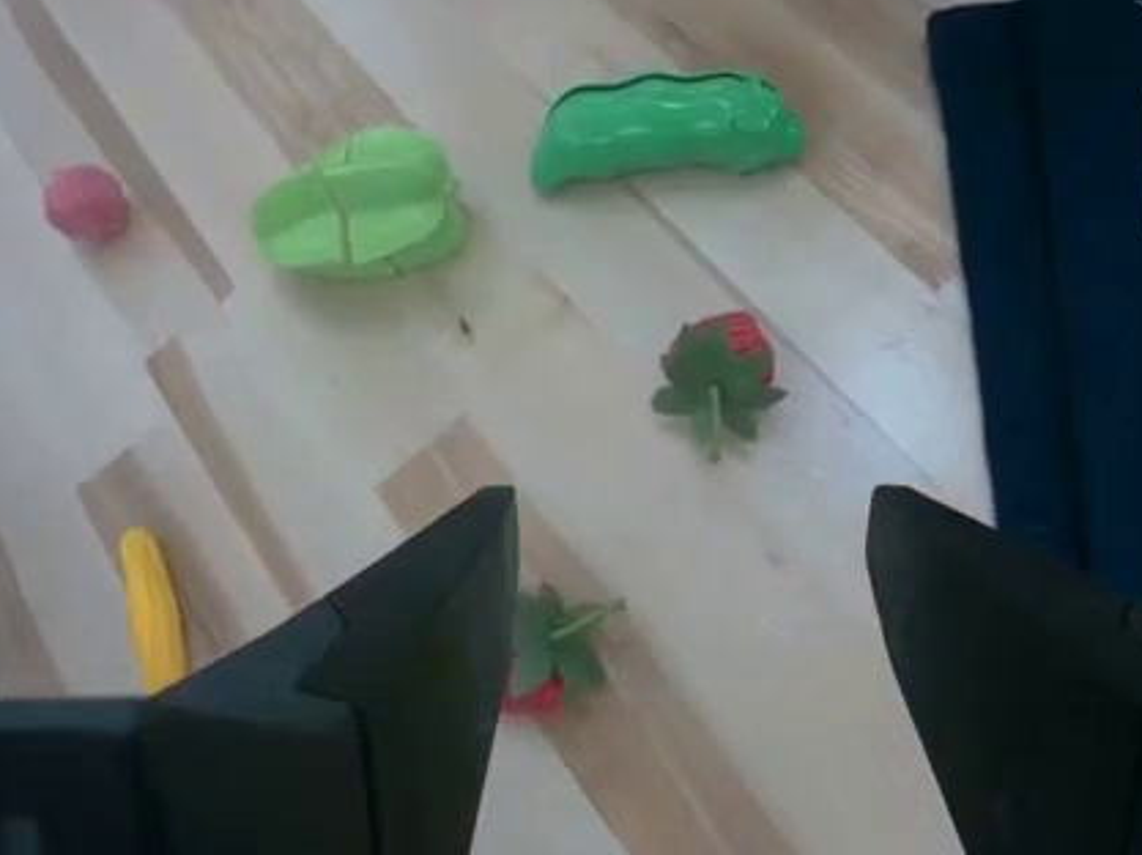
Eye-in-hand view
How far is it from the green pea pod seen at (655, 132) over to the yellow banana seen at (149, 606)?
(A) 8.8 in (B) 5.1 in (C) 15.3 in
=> (A) 8.8 in
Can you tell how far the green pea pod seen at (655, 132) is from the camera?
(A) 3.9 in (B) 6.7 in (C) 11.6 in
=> (C) 11.6 in
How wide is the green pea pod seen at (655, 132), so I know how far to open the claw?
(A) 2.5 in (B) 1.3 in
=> (B) 1.3 in
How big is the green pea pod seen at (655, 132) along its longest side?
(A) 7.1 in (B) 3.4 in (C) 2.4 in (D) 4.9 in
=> (B) 3.4 in
